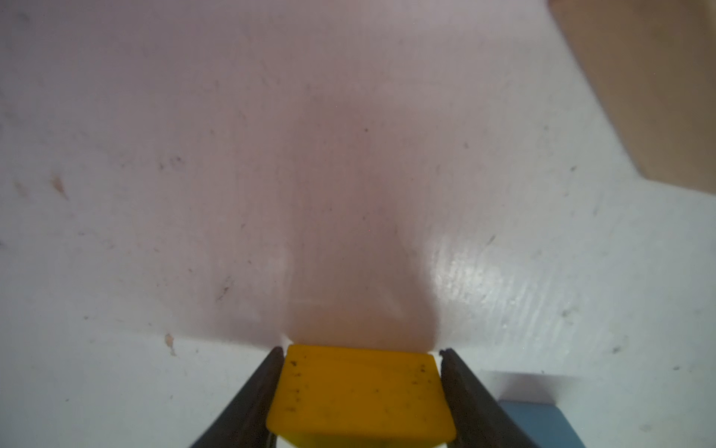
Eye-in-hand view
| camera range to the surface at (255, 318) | 0.097 metres |
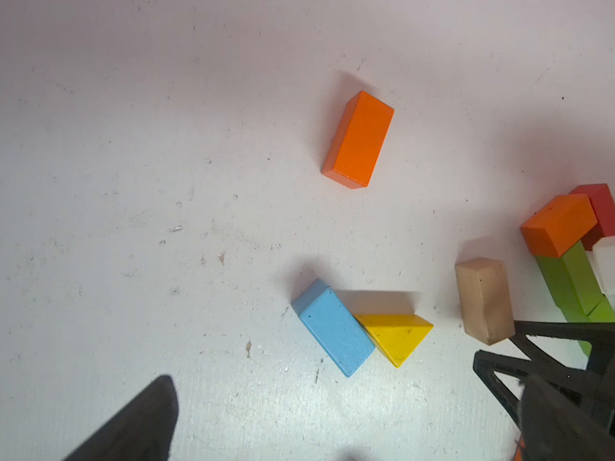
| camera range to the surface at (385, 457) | 0.287 metres |
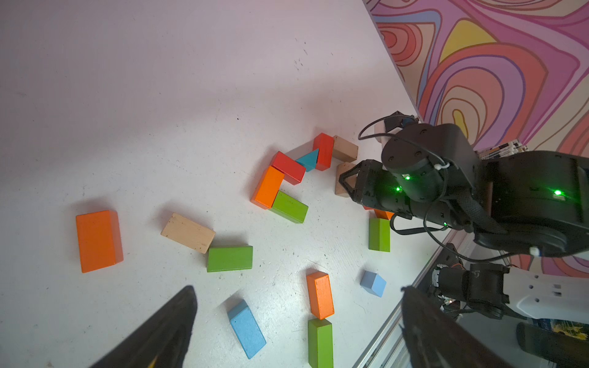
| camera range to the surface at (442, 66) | 0.554 metres |
